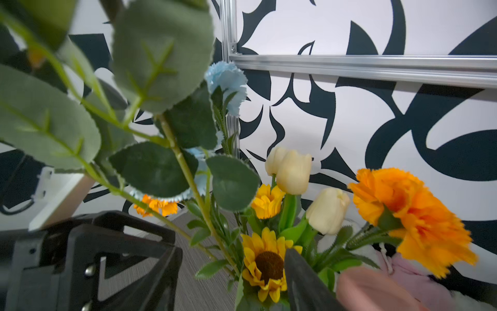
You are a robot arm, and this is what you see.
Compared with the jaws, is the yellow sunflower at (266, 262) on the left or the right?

right

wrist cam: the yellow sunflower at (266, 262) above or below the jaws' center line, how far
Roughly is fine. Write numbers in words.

nine centimetres down

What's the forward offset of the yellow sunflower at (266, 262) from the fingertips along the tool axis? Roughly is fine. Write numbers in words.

six centimetres

